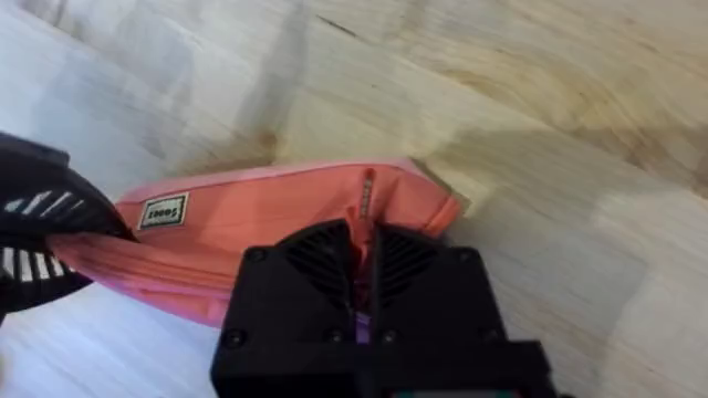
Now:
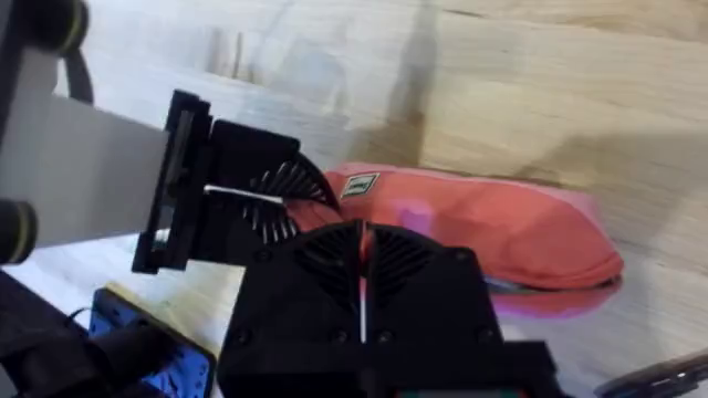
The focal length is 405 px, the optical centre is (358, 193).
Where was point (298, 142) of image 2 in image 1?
[70, 160]
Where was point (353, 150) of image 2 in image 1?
[188, 158]
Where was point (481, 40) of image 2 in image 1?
[352, 66]
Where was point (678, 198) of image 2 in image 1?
[511, 291]
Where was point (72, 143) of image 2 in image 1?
out of view
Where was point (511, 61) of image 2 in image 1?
[379, 100]
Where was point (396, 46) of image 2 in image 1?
[257, 45]
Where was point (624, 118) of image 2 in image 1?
[479, 195]
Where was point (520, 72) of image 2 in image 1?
[386, 115]
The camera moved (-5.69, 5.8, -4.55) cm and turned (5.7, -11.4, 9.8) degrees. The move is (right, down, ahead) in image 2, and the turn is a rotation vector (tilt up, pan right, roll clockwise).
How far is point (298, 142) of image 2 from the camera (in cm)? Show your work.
Same point in image 1: (70, 160)
Lens distortion: small
Without the rotation = (70, 160) rotated by (-5.7, 11.4, -9.8) degrees = (179, 240)
Shift in x = 179 − 298 = -119 px
Pixels from centre = 179 − 358 = -179 px
Depth = (focal length × move right − pixels from centre × move ahead) / shift = (405 × (-5.69) − (-179) × (-4.55)) / (-119) = (-2304.45 − 814.45) / (-119) = -3118.9 / (-119) = 26.2 cm
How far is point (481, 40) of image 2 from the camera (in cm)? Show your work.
Same point in image 1: (352, 66)
Lens distortion: small
Without the rotation = (352, 66) rotated by (-5.7, 11.4, -9.8) degrees = (414, 104)
Shift in x = 414 − 481 = -67 px
Pixels from centre = 414 − 358 = 56 px
Depth = (focal length × move right − pixels from centre × move ahead) / shift = (405 × (-5.69) − 56 × (-4.55)) / (-67) = (-2304.45 − (-254.8)) / (-67) = -2049.65 / (-67) = 30.6 cm
